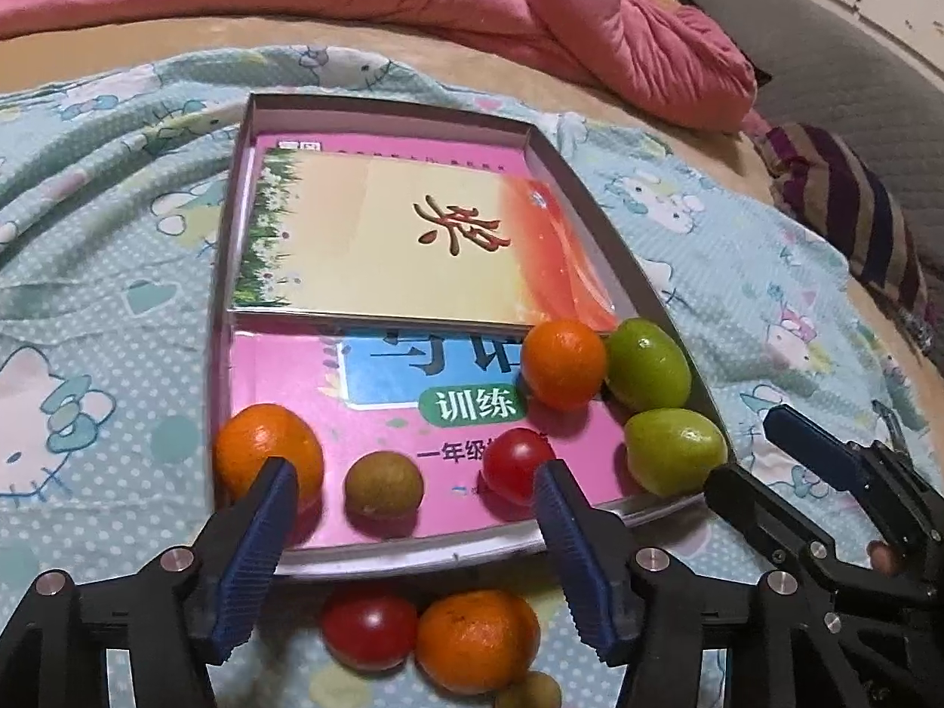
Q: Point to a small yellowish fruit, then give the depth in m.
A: (527, 701), 0.12 meters
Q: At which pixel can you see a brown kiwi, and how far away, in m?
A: (383, 484), 0.15 meters
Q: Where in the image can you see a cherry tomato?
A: (512, 463)
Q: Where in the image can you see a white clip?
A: not found
